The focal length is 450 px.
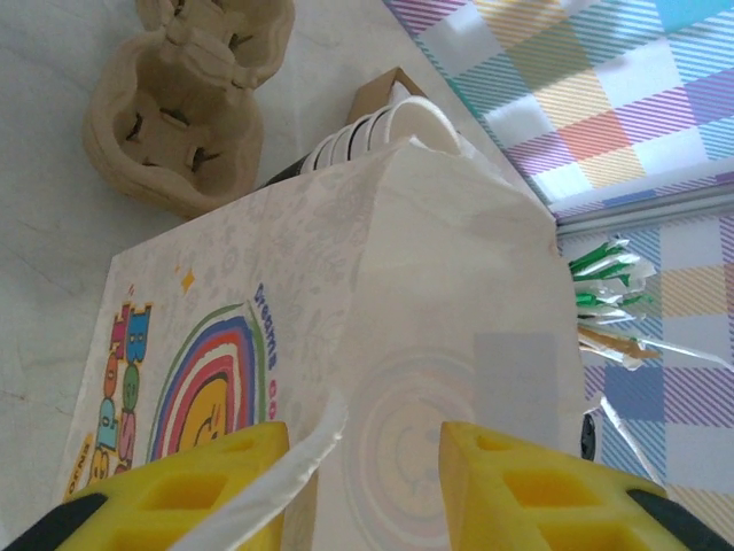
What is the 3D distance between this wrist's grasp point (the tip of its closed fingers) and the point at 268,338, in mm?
53

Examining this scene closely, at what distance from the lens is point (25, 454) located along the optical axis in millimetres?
266

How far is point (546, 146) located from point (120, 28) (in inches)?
26.17

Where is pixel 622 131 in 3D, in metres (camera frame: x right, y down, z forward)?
(0.414, -0.230, 0.706)

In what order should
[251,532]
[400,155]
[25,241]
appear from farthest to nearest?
[25,241] > [400,155] > [251,532]

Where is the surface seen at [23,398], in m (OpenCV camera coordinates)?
(-0.204, 0.074, 0.269)

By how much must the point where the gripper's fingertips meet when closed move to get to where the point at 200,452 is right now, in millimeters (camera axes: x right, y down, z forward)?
(-28, -5, -17)

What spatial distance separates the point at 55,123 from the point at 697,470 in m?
0.852

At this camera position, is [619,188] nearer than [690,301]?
No

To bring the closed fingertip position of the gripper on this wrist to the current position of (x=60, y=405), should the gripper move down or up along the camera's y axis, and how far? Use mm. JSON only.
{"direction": "down", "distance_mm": 46}

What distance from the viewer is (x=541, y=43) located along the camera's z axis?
23.89 inches

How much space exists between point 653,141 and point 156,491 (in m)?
0.851

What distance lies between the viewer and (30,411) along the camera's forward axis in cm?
27.1

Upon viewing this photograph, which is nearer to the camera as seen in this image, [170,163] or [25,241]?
[25,241]

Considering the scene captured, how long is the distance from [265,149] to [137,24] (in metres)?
0.135

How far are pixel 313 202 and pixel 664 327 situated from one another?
0.807m

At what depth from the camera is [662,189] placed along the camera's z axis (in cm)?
80.1

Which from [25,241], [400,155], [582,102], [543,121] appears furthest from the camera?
[543,121]

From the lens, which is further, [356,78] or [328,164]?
[356,78]

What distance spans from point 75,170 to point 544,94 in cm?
63.8

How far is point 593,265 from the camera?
1.571ft

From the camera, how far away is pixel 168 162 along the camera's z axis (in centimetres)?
31.9

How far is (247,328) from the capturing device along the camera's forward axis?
0.147m

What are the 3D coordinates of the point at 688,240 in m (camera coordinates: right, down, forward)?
(0.575, -0.064, 0.781)

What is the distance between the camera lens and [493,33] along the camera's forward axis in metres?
0.612

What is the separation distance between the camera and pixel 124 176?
0.860 feet

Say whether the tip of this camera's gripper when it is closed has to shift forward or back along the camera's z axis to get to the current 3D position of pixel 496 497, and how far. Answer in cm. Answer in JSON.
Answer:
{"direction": "back", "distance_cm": 3.0}
